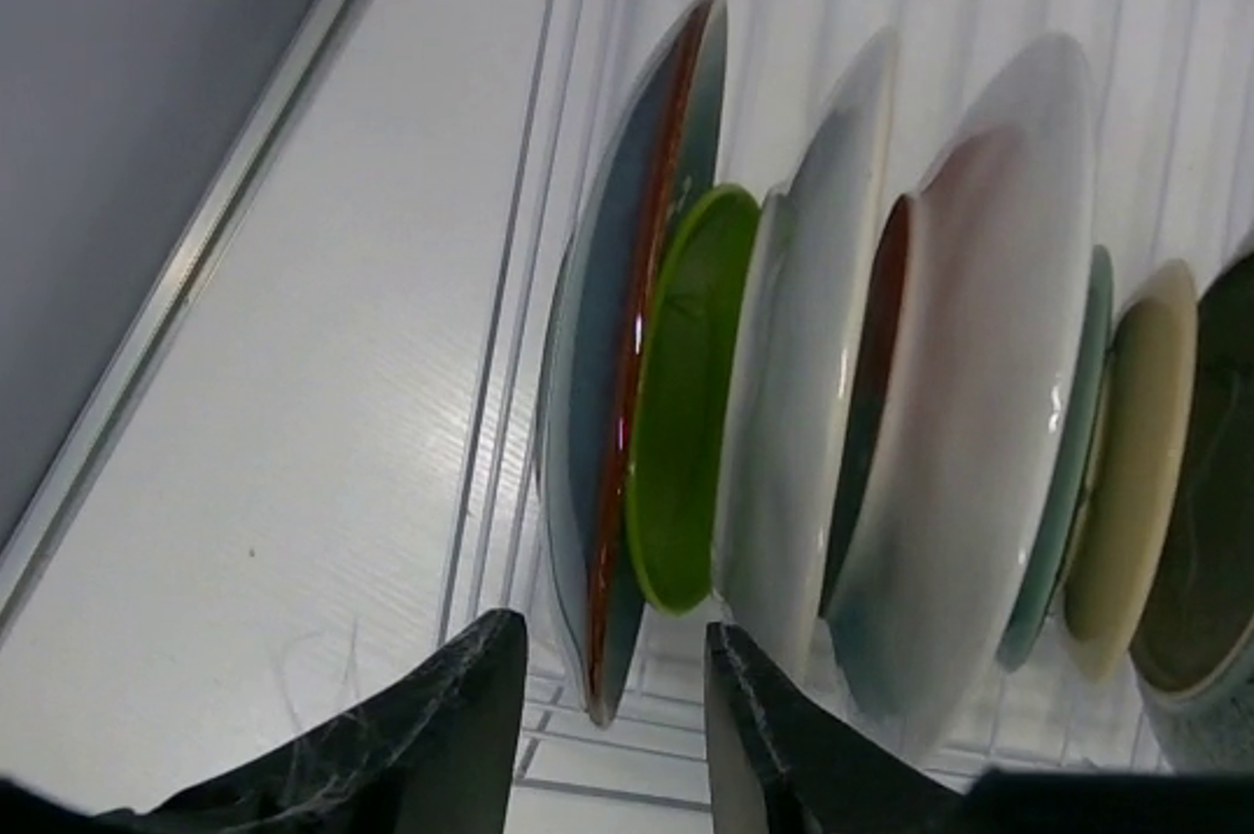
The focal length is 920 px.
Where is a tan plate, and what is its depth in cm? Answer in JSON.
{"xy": [1150, 380], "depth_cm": 27.1}
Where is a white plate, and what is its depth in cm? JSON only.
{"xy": [1001, 241], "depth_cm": 20.2}
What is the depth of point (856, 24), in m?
0.402
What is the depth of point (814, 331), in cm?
19.7
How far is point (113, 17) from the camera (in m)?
0.343
